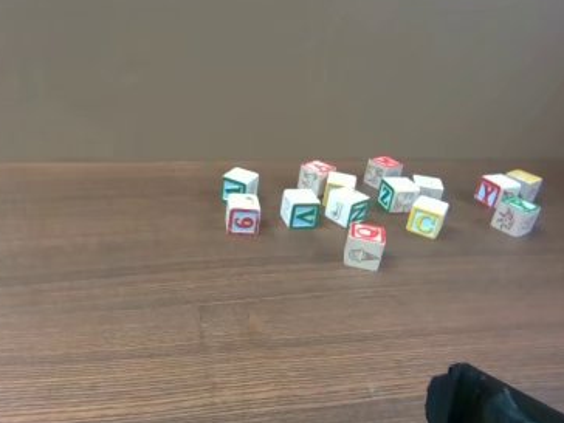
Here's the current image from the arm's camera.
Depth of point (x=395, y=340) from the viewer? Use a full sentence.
The estimated depth of point (x=395, y=340) from the camera is 38.9 cm.
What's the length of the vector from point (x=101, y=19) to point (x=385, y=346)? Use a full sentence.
A straight line from point (x=101, y=19) to point (x=385, y=346) would be 43.0 cm long.
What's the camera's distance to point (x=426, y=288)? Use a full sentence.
The camera is separated from point (x=426, y=288) by 45.3 cm.
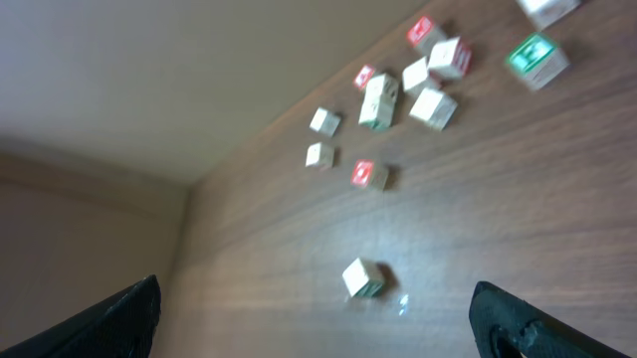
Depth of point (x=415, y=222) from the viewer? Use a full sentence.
The estimated depth of point (x=415, y=222) from the camera is 35.1 cm.
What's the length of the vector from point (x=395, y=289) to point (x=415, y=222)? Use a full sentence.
A straight line from point (x=395, y=289) to point (x=415, y=222) would be 7.6 cm long.
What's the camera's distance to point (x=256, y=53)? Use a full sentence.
The camera is separated from point (x=256, y=53) by 53.1 cm.
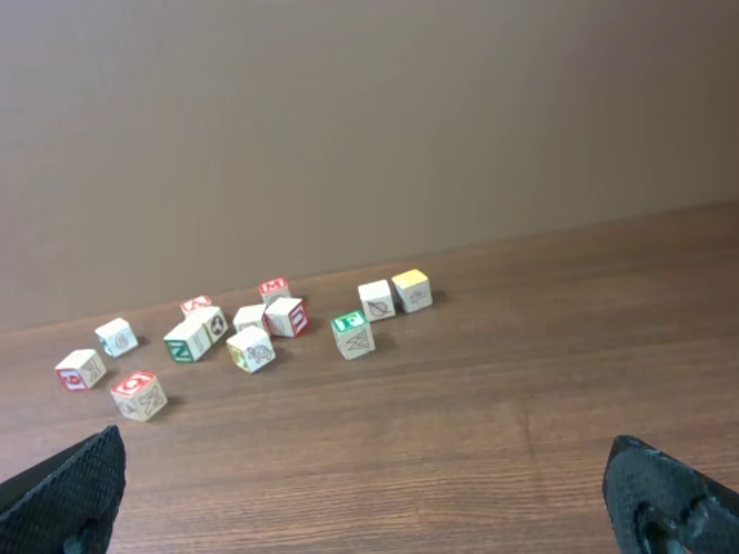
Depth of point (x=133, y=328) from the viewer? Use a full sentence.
The estimated depth of point (x=133, y=328) from the camera is 61.8 cm.
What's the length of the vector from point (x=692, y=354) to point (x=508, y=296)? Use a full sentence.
A straight line from point (x=692, y=354) to point (x=508, y=296) would be 16.8 cm long.
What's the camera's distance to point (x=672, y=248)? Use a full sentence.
The camera is separated from point (x=672, y=248) by 51.6 cm.
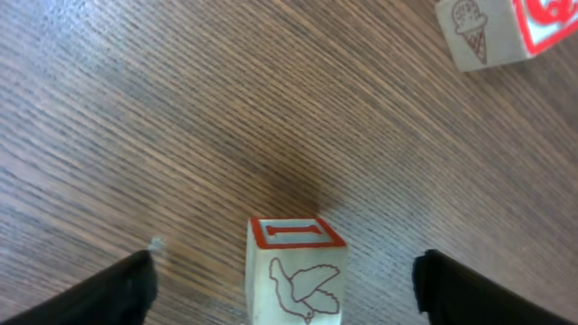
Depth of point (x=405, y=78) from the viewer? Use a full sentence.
The estimated depth of point (x=405, y=78) from the camera is 12.3 cm.
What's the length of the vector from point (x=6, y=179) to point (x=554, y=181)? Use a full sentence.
A straight line from point (x=6, y=179) to point (x=554, y=181) would be 23.6 cm long.
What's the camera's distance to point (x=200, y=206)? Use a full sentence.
The camera is separated from point (x=200, y=206) by 11.2 cm.
